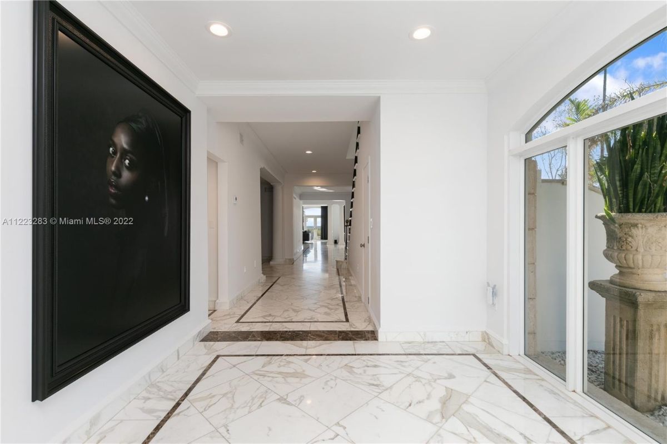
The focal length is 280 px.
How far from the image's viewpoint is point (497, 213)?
9.37ft

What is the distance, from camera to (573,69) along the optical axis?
1984mm

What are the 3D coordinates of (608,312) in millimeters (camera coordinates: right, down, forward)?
(1854, 612, 1888)

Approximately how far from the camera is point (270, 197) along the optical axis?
35.2 feet

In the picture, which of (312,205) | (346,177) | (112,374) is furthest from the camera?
(312,205)

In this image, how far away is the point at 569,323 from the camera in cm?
210

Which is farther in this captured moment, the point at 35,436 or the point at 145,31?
the point at 145,31

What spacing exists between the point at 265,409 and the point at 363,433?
2.26 feet

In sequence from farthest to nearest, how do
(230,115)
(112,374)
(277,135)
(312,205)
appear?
(312,205) → (277,135) → (230,115) → (112,374)

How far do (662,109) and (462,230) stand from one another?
5.63 feet

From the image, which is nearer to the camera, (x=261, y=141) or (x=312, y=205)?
(x=261, y=141)

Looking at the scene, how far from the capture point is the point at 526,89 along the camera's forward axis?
2473mm

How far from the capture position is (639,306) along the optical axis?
5.56ft

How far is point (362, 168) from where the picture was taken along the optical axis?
4.37m

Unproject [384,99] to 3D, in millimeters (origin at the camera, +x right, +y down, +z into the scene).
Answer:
(549, -1330, 3029)

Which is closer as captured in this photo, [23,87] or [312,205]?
[23,87]

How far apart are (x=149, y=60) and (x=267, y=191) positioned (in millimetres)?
8492

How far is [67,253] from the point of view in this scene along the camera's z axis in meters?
1.50

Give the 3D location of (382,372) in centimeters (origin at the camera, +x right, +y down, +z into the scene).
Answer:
(42, 130, 242)

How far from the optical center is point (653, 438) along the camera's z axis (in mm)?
1604

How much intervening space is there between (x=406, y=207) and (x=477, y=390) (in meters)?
1.73

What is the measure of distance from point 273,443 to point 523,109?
3.19m

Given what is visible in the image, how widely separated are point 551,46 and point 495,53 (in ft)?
1.36
